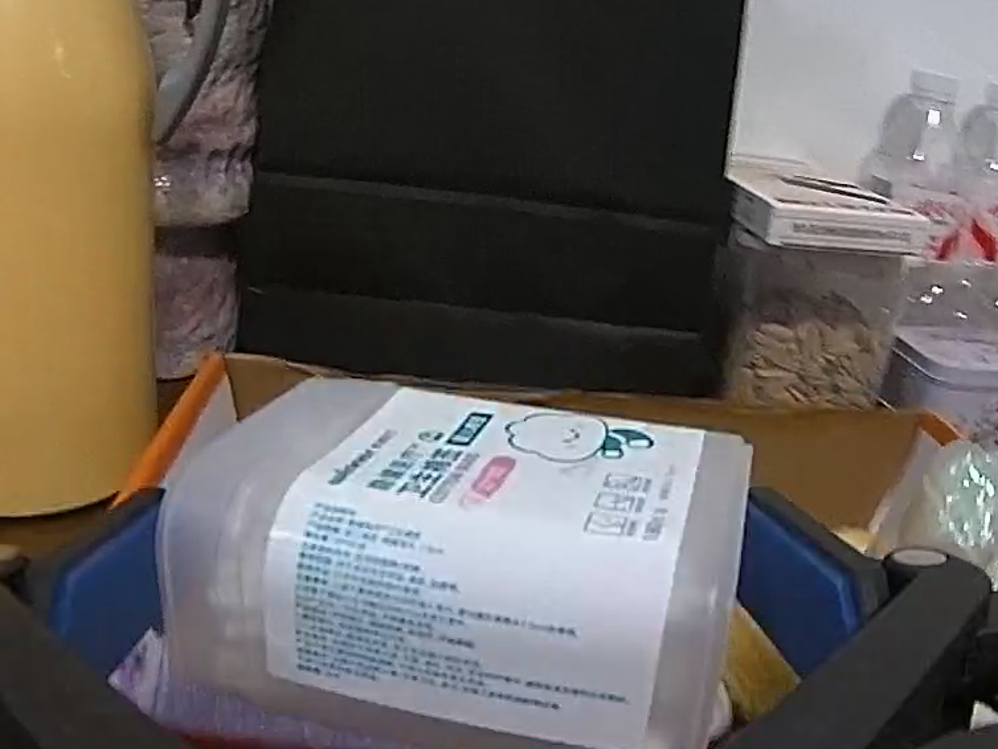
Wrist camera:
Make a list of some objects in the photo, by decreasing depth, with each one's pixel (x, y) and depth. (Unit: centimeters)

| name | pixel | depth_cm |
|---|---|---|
| clear plastic water bottle | [911, 163] | 60.1 |
| clear food jar | [817, 264] | 50.9 |
| cardboard box | [838, 467] | 42.7 |

